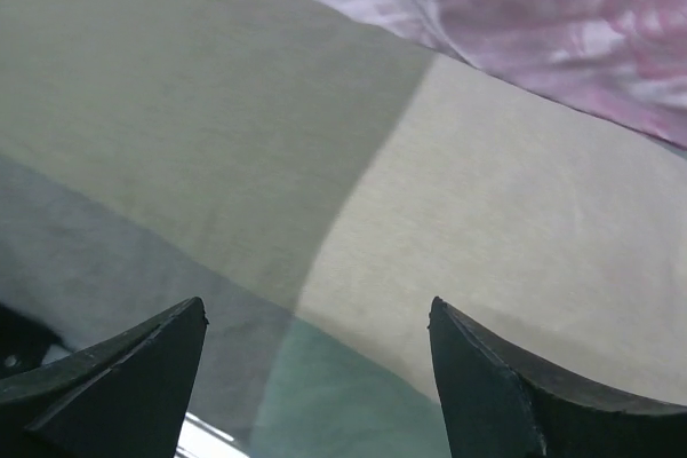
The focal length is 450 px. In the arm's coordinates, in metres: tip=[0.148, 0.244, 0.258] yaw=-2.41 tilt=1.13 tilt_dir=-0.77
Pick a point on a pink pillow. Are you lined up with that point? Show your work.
Pink pillow: pixel (573, 42)
Spot straight below the gripper: (338, 328)
Offset right in the picture ≈ 0.183 m
Offset up in the picture ≈ 0.251 m
Picture right, in the arm's axes = (cos(yaw), sin(yaw)) = (cos(-2.41), sin(-2.41)) = (-0.744, -0.668)
Picture up, in the arm's axes = (-sin(yaw), cos(yaw)) = (0.668, -0.744)
Move = offset right × picture right + offset up × picture up = 0.183 × (-0.744, -0.668) + 0.251 × (0.668, -0.744) = (0.032, -0.309) m
New position = tip + move = (0.148, 0.244) + (0.032, -0.309) = (0.180, -0.065) m
Length of the move = √(0.032² + (-0.309)²) = 0.311 m
Lined up (within 0.02 m)? 0.311 ≥ 0.02, so no
